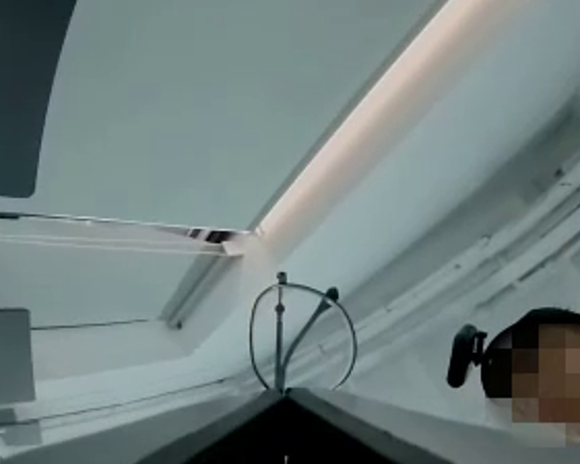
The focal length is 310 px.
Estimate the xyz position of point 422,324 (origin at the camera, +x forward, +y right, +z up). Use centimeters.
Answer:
(185.8, 84.6, -59.2)

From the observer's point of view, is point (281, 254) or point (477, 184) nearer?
point (281, 254)

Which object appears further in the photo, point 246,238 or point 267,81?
point 246,238

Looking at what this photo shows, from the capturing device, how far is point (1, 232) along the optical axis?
70.9 centimetres

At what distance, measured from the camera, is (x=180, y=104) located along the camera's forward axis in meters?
0.627

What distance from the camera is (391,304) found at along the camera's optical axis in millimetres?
1950

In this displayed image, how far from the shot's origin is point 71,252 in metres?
0.885

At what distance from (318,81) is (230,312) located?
3.431 ft

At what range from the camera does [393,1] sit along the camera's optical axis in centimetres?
62.1

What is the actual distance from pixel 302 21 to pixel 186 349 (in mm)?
1709

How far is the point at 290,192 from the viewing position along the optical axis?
110.5 centimetres

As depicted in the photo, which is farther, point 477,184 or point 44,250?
point 477,184

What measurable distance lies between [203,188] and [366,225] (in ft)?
2.169

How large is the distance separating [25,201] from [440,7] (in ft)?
3.770

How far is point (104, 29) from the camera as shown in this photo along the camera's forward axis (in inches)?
17.05

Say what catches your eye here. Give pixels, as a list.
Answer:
- glasses (302, 335)

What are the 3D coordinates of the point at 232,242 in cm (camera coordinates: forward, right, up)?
(130.1, -24.4, -4.3)

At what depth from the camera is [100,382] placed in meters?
1.460
